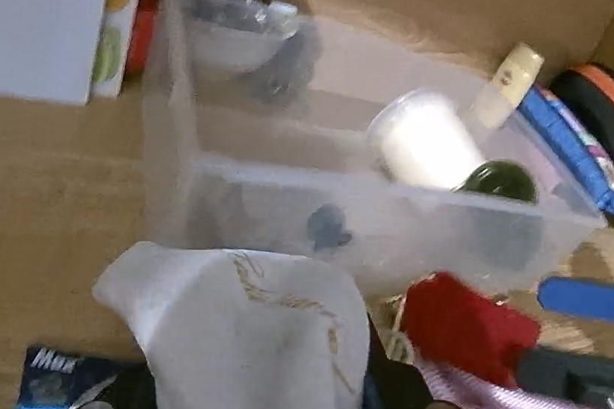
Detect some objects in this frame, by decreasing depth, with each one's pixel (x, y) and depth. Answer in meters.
1. white cylindrical container: [497, 100], 0.315 m
2. white cylindrical container: [420, 138], 0.255 m

